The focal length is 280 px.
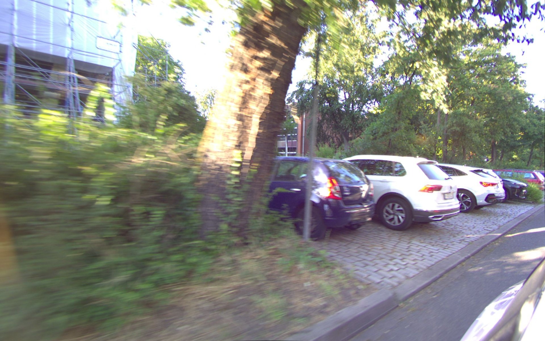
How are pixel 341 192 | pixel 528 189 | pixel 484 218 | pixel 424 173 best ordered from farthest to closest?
1. pixel 528 189
2. pixel 484 218
3. pixel 424 173
4. pixel 341 192

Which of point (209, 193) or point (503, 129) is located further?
point (503, 129)

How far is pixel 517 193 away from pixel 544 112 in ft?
99.9

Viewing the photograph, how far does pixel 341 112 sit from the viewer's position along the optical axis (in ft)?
93.3

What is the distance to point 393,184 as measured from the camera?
6451 mm

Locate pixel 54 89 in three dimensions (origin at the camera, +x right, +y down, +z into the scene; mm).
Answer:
(-13785, -4791, 18122)

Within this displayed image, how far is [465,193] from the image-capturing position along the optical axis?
949cm

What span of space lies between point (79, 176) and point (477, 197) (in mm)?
10809

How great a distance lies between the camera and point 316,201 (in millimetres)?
5024

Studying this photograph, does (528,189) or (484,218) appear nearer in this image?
(484,218)

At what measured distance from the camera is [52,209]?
2.25 metres

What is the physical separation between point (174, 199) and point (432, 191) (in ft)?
17.2

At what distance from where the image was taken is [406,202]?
20.2ft

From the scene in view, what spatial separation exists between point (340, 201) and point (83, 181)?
3745mm

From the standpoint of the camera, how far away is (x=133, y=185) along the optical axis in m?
2.90

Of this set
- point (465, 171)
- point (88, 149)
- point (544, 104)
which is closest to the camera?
point (88, 149)

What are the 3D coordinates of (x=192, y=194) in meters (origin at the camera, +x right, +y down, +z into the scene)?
(-0.85, 0.30, 3.17)

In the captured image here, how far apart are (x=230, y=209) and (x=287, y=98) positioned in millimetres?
4144

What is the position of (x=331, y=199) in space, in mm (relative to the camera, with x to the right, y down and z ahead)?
(1087, 530, 4891)

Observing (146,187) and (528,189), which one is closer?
(146,187)

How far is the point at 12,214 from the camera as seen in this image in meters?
2.31

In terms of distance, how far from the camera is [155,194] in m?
3.64

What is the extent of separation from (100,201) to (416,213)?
583cm
